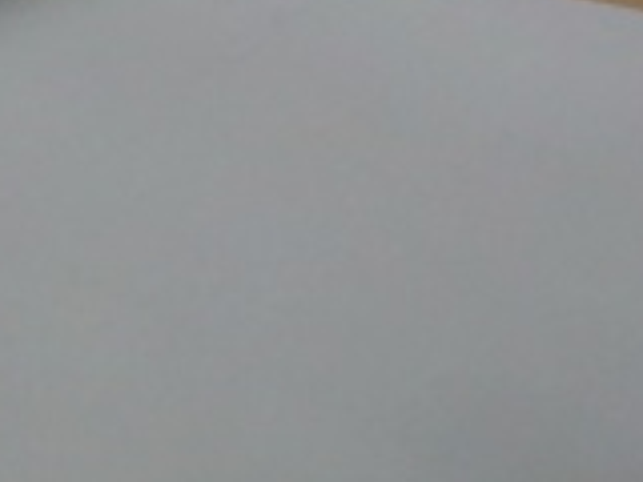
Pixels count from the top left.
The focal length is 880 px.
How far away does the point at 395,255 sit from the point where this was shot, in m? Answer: 0.286 meters.
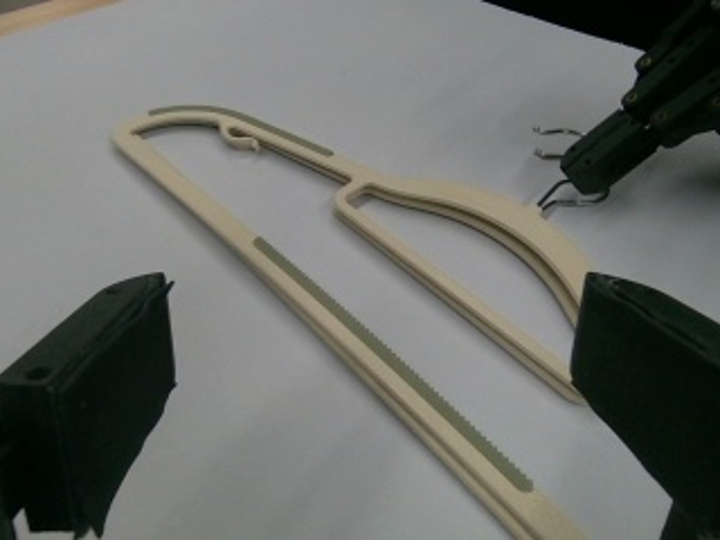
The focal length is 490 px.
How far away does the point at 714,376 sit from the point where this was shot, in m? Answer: 0.069 meters.
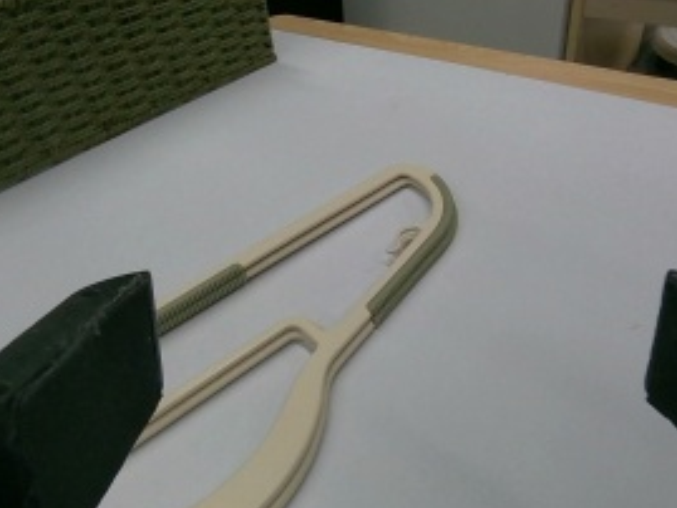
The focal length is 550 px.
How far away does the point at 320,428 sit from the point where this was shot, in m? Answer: 0.215 meters.
